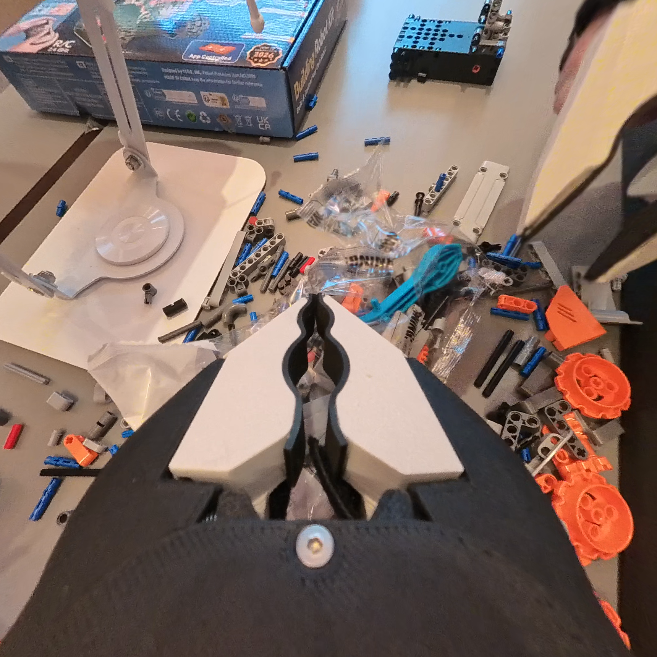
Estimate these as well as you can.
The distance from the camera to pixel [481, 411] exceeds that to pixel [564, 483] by three centimetres.
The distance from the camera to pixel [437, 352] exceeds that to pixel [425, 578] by fifteen centimetres.
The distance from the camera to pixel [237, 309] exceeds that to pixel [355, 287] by seven centimetres.
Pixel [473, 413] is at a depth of eight centimetres.
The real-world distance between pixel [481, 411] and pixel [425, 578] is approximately seventeen centimetres.
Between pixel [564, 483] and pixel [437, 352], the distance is nine centimetres.
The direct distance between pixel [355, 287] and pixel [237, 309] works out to ten centimetres.
